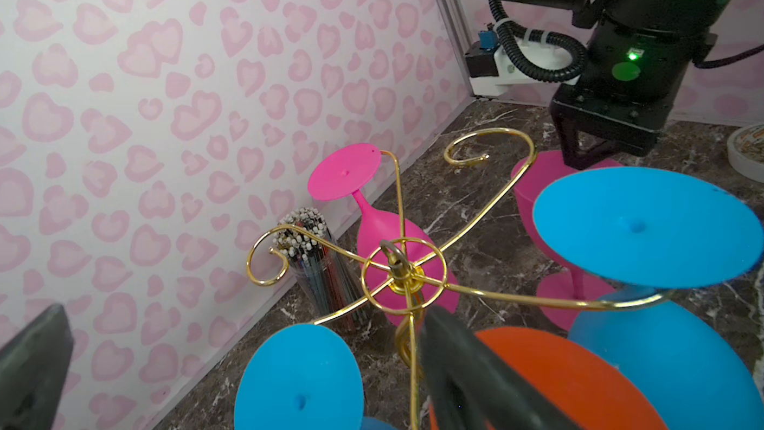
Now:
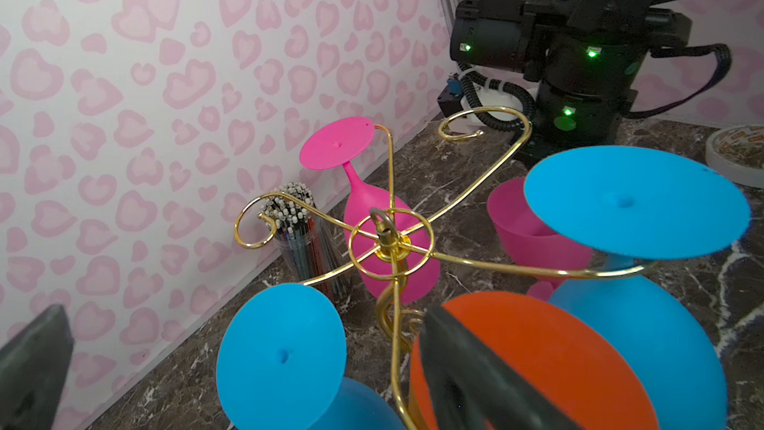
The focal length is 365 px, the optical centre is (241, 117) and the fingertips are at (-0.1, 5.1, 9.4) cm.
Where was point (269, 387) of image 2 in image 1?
out of view
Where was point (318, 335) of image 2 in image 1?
[333, 378]
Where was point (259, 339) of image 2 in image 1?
[277, 383]
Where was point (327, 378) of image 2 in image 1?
[346, 419]
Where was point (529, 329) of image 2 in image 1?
[544, 365]
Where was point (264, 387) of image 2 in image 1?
out of view
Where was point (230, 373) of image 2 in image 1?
[249, 421]
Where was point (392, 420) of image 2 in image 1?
out of view
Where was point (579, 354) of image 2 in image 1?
[599, 394]
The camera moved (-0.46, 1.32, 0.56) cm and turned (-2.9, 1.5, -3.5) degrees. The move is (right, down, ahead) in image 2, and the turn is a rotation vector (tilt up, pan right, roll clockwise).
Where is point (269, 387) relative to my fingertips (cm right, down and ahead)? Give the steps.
Match in image 1: out of view, so can't triangulate
Estimated depth ≈ 18.6 cm
Right of the camera ≈ 1.5 cm
Down from the camera ≈ 12.9 cm
Offset = (right, down, depth) - fingertips = (1.5, 12.9, 18.6) - (-0.1, 5.1, 9.4) = (1.6, 7.8, 9.2) cm
Would the fingertips close on that exact spot? no
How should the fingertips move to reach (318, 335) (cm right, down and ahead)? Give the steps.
Match in image 1: (333, 378)
Lens distortion: small, but non-square pixels can throw off triangulation
Estimated depth ≈ 19.3 cm
Right of the camera ≈ 4.1 cm
Down from the camera ≈ 10.8 cm
Offset = (right, down, depth) - fingertips = (4.1, 10.8, 19.3) - (-0.1, 5.1, 9.4) = (4.2, 5.7, 9.9) cm
Would the fingertips close on that exact spot? no
